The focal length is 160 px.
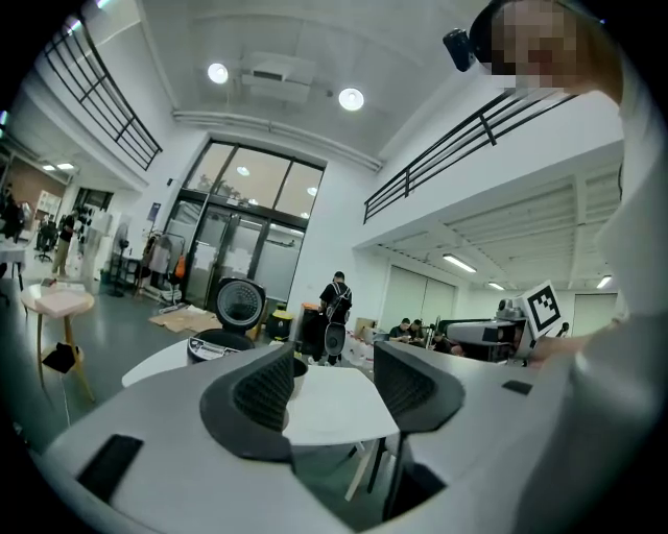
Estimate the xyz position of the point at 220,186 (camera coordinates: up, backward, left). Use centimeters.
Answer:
(199.1, -315.8, 283.9)

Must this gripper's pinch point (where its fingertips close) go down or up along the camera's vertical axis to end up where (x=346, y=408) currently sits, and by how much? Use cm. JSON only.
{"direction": "down", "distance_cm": 59.2}

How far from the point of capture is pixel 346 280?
3.68m

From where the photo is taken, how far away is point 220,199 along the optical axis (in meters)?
3.08

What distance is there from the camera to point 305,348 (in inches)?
101.41

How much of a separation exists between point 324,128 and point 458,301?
6973 millimetres

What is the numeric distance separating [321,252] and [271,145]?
3147 mm

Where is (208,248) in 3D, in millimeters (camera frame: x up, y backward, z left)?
(395, -3002, 2881)

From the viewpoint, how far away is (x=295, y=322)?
124.13 inches

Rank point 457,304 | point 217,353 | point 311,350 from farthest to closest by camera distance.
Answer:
point 457,304 > point 311,350 > point 217,353

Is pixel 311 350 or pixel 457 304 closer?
pixel 311 350

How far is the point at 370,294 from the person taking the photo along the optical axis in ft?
12.67

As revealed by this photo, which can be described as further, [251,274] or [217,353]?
[251,274]

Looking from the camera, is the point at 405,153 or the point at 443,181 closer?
the point at 443,181

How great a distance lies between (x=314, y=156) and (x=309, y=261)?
9.090ft

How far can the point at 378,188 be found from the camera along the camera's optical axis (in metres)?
3.69

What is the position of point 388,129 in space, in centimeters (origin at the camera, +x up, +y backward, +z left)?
(309.3, -280.0, -121.3)

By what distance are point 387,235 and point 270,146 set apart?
3776 mm

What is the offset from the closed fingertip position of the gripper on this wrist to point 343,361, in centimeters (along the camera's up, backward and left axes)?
(-179.4, -265.8, -16.1)

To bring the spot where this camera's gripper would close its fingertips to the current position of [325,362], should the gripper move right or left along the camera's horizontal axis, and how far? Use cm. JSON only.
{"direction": "left", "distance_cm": 17.1}

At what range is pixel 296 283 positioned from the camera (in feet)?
11.16

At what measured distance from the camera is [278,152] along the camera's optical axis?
11.847ft

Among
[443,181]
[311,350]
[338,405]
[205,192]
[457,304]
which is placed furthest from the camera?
[457,304]

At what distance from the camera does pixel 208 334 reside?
583 mm

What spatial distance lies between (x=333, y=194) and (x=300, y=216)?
1.00 metres

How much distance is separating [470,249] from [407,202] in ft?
5.05

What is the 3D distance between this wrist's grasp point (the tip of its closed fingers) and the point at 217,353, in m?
0.57
